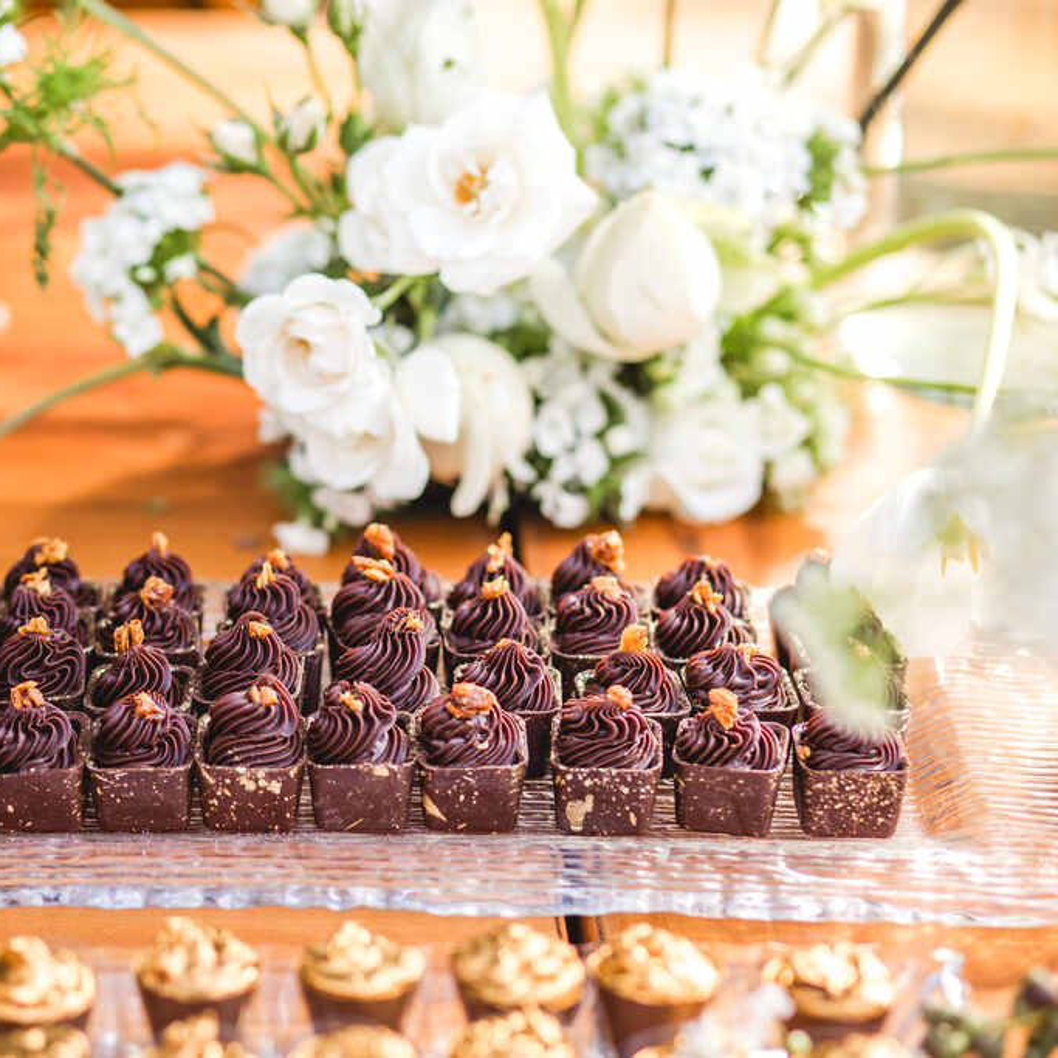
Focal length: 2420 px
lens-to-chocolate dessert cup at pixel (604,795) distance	641mm
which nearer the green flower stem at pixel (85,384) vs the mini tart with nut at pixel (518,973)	The mini tart with nut
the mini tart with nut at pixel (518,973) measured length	31mm
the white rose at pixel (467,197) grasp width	72mm
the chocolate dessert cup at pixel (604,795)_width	27mm
